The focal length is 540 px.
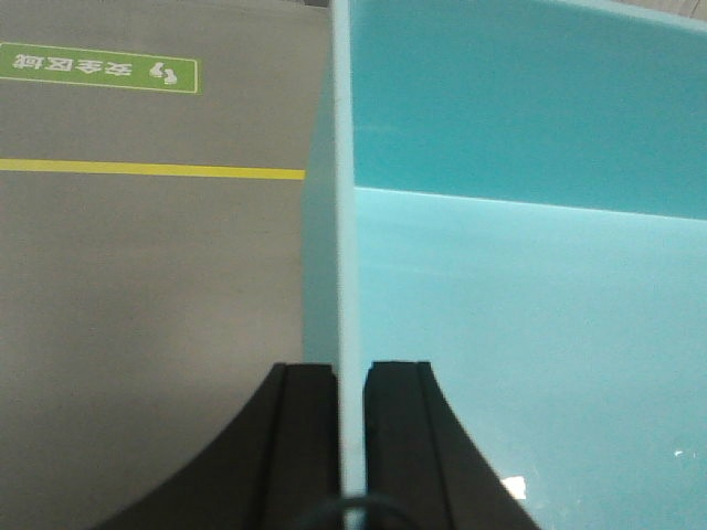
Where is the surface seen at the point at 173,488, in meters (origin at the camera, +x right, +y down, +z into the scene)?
(-0.022, 0.033, 0.072)

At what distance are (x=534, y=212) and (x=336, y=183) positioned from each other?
0.25 m

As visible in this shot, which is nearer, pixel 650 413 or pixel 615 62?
pixel 615 62

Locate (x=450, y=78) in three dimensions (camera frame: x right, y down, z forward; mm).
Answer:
(41, -60, 202)

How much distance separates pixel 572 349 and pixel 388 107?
5.30 inches

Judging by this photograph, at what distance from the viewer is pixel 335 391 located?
0.322 feet

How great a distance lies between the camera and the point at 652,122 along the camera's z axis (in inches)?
9.12

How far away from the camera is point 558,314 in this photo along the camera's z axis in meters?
0.26

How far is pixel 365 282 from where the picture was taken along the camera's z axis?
9.98 inches

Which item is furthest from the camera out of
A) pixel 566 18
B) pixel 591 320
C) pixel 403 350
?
pixel 591 320

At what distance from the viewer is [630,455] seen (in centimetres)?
22.0

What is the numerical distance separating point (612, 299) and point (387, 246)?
0.416 ft

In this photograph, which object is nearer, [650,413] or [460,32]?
[460,32]

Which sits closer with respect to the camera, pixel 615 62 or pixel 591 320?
pixel 615 62

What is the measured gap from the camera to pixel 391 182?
31.8 centimetres

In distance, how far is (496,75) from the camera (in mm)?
201

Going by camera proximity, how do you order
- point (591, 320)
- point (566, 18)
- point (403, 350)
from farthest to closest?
point (591, 320), point (403, 350), point (566, 18)

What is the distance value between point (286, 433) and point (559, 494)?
0.531 ft

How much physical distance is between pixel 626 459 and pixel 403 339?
100 mm

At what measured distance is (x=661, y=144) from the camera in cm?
25.8

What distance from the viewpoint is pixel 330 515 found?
2.96 inches

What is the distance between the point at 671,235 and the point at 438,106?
312 mm

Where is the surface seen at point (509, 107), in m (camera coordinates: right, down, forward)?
(0.067, -0.052, 0.214)
